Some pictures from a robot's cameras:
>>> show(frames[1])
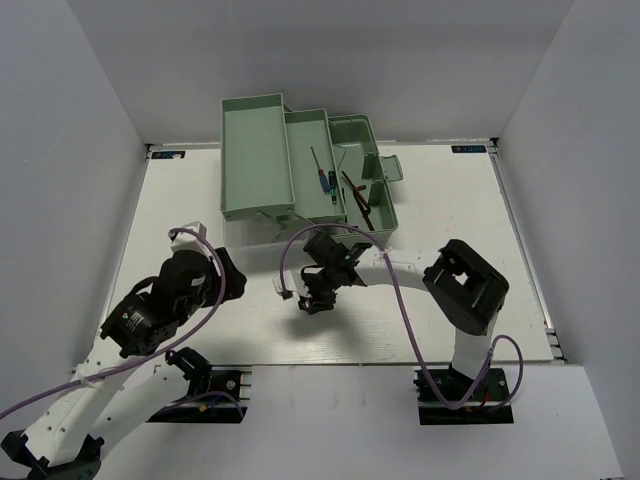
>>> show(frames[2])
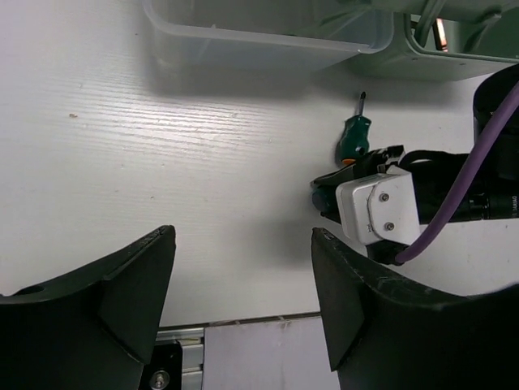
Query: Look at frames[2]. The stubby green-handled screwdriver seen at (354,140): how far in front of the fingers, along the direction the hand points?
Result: 0.205 m.
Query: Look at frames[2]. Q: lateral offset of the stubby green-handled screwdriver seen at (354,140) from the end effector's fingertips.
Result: Right by 0.122 m.
